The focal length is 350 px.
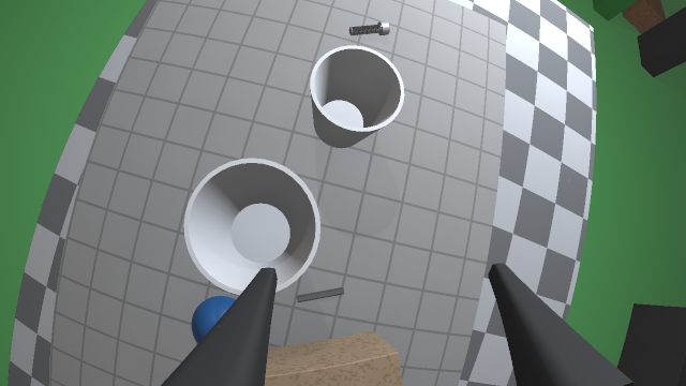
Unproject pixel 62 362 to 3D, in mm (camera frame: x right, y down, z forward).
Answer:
(-284, 172, 245)

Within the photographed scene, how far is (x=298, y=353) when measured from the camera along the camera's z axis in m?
0.267

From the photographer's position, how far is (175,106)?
0.307 m

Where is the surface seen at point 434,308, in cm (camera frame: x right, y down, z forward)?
(9.0, 11.3, 32.3)

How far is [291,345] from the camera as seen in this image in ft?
0.956

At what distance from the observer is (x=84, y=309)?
0.856 feet

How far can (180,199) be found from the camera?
0.296m

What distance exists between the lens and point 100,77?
29.6 cm

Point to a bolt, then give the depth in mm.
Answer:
[371,29], 345 mm

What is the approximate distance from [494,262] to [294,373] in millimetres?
234

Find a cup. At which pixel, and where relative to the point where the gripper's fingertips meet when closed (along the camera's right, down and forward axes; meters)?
(251, 224), offset (-0.095, 0.002, 0.190)

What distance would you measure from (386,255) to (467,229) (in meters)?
0.091

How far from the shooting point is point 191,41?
1.048ft

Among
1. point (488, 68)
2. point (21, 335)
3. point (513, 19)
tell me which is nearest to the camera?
point (21, 335)

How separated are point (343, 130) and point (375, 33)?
170 mm

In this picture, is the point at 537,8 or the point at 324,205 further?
the point at 537,8

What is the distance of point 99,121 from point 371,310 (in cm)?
32.8

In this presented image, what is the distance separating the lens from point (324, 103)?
325 mm

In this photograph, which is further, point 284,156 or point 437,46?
point 437,46
